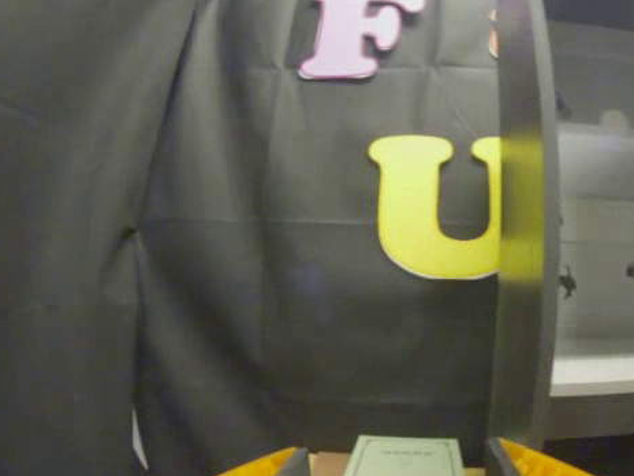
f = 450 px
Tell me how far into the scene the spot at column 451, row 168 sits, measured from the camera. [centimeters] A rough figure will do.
85 centimeters

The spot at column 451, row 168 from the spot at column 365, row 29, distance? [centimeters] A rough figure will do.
49 centimeters

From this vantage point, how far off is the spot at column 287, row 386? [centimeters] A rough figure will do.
87 centimeters

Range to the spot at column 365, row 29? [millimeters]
984 millimeters

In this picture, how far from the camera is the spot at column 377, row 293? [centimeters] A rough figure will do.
84 centimeters

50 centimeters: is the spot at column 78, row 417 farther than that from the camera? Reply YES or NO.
YES

